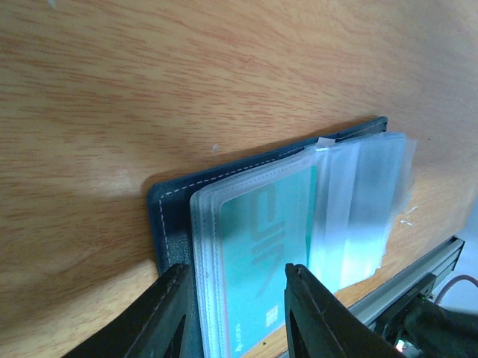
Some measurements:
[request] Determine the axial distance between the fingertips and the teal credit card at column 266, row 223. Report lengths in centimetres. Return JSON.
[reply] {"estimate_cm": 2.9}
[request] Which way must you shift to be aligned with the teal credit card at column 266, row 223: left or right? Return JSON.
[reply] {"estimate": "right"}
